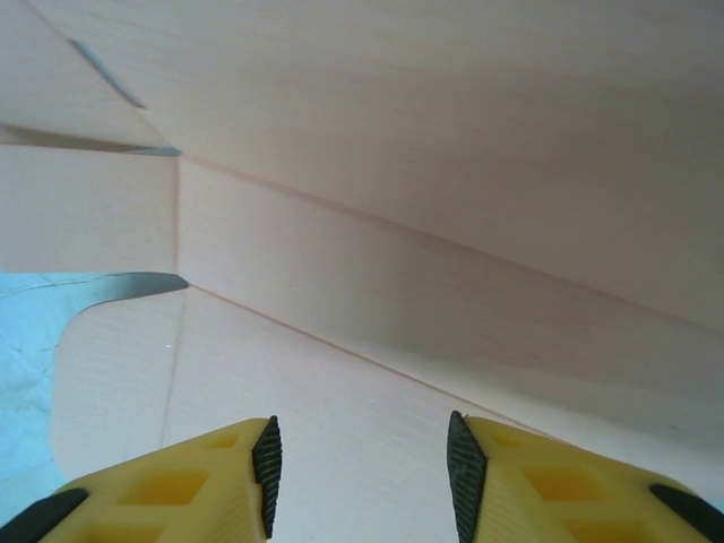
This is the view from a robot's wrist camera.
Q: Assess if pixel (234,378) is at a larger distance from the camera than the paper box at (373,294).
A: Yes
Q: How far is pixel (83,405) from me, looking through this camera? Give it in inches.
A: 6.7 in
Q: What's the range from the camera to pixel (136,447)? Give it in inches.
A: 6.5 in
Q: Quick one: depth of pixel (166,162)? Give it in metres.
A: 0.135 m
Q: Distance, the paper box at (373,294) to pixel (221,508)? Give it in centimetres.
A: 6.9 cm
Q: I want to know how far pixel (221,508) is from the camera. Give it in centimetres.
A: 5.9 cm
